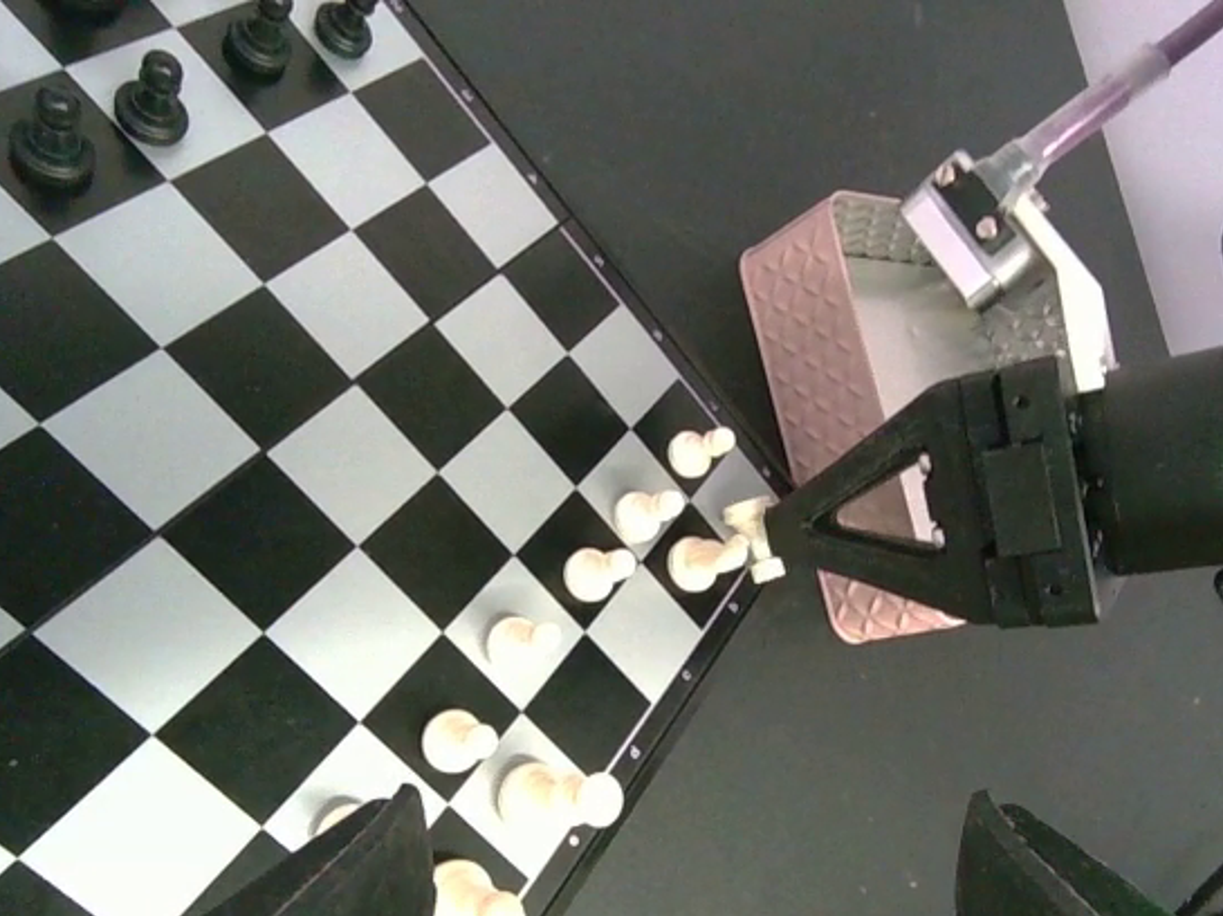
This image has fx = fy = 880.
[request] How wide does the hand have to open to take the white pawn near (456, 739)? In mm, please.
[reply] 16 millimetres
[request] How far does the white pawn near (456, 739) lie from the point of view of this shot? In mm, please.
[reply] 222 millimetres
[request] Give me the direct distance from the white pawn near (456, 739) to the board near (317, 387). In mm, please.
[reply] 98 millimetres
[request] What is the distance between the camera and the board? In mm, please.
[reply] 228 millimetres
